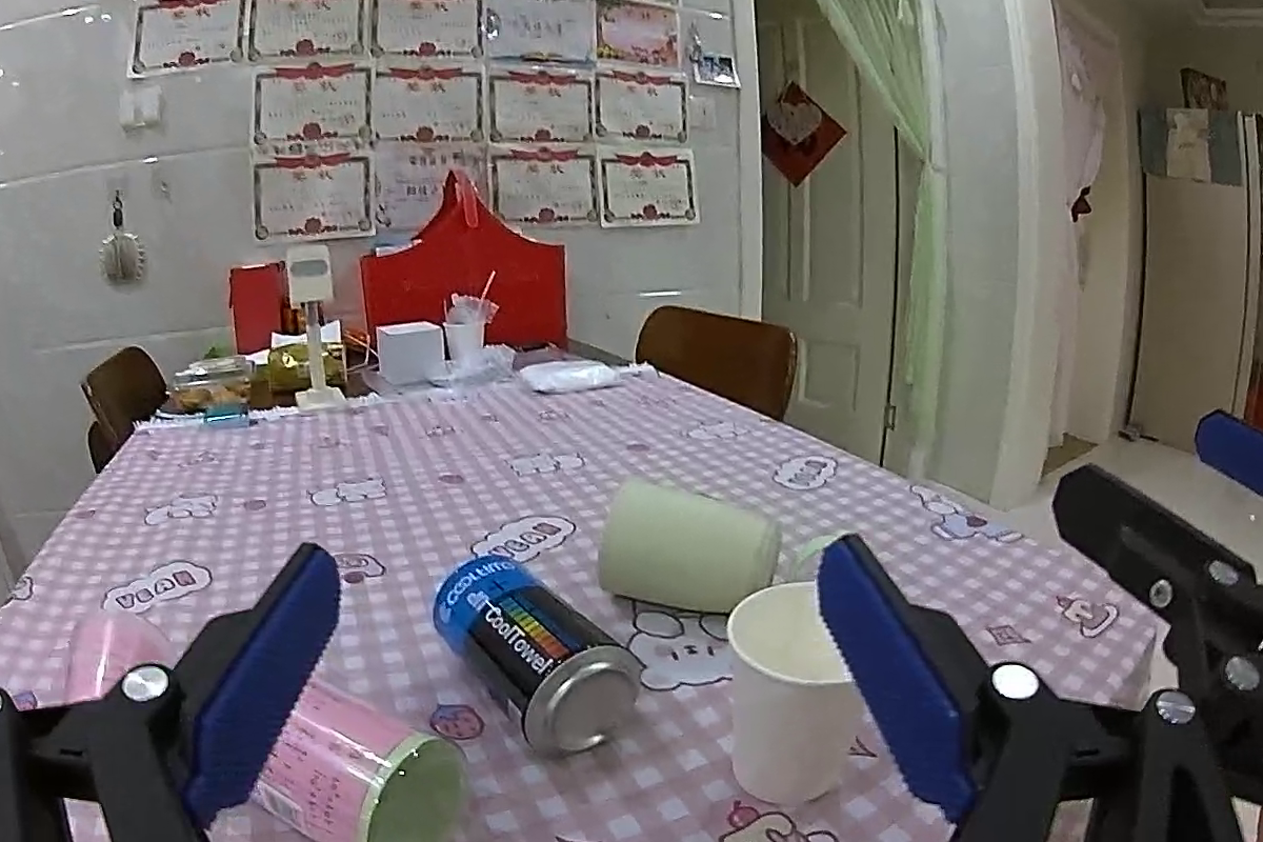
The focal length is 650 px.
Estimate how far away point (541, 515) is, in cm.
55.6
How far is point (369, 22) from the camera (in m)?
1.264
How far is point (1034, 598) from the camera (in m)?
0.357
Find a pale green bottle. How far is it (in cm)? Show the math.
Location: (693, 545)
Edge pixels: (602, 530), (775, 577)
Span in pixels = √((775 − 602)² + (577 − 530)²) = 179 px
Actual span ≈ 11.0 cm
Depth = focal length × actual span / span in pixels = 650 × 11.0 / 179 = 39.9 cm
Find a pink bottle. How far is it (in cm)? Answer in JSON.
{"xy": [351, 772], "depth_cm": 19.0}
